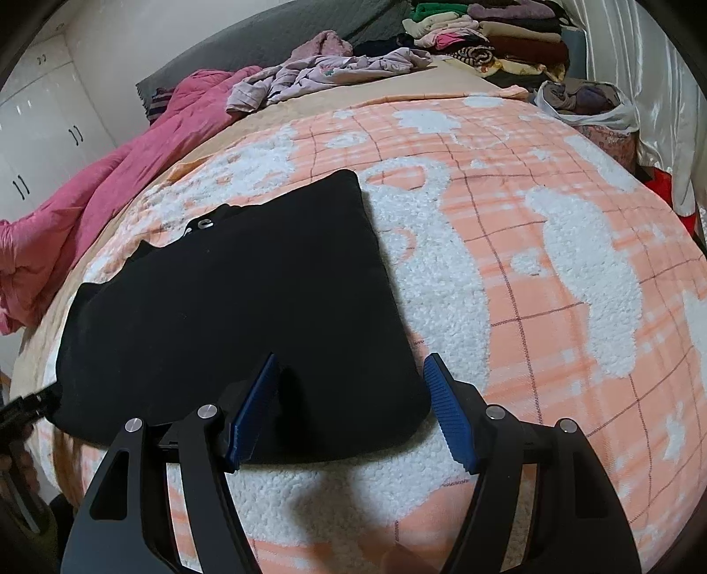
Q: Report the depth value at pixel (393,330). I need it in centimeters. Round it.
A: 13
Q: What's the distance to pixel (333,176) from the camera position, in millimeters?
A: 230
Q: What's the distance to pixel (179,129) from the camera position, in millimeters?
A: 684
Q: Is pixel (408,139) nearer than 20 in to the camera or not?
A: yep
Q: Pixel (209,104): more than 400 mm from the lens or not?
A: yep
